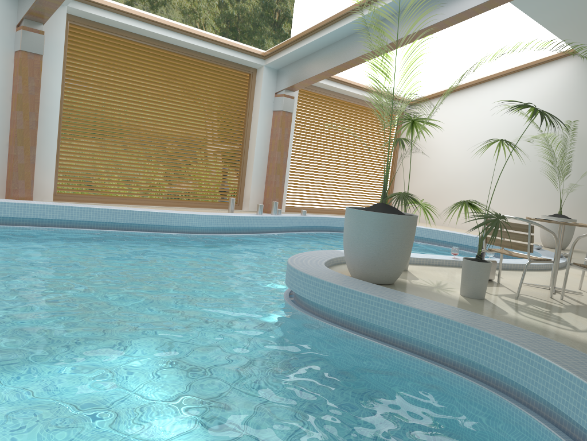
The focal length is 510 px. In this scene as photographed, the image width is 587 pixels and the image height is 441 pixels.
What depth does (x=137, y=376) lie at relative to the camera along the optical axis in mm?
2655

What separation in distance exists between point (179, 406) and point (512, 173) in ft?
37.6

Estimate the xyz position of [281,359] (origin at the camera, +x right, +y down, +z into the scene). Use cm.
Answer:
(-7, 86, 315)

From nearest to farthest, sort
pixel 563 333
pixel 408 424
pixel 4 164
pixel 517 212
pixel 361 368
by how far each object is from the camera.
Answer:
pixel 408 424 < pixel 361 368 < pixel 563 333 < pixel 4 164 < pixel 517 212

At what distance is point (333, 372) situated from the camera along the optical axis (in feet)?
9.92

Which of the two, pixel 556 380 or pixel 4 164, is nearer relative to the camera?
pixel 556 380

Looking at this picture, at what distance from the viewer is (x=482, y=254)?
6.41 metres

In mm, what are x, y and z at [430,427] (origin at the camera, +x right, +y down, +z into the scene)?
(664, 1003, 2468)

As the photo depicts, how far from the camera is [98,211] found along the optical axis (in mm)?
7475

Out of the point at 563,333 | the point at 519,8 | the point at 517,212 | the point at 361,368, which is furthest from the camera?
the point at 517,212

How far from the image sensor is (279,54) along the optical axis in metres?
10.2

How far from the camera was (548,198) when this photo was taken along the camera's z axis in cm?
1150

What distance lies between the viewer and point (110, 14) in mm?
8315

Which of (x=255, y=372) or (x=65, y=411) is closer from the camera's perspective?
(x=65, y=411)

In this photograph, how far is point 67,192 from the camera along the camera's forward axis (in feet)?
55.2

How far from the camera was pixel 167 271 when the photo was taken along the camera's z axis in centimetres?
528

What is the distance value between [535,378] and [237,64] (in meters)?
9.00

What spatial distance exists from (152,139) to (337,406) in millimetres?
7985

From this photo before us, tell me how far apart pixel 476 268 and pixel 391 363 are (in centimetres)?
149

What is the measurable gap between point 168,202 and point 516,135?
8191 millimetres

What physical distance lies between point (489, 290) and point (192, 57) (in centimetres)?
723

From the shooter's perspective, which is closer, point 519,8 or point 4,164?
point 4,164

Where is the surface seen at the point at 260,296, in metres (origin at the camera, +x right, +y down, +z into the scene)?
(-0.30, 0.69, 4.69)
